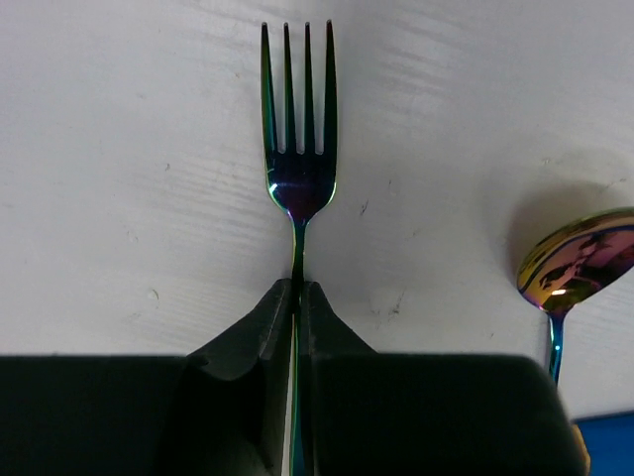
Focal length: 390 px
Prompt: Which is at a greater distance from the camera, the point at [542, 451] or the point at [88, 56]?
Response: point at [88, 56]

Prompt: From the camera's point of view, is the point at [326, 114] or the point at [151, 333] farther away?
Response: point at [151, 333]

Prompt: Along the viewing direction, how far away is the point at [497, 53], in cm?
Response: 10.8

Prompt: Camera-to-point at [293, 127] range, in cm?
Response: 11.7

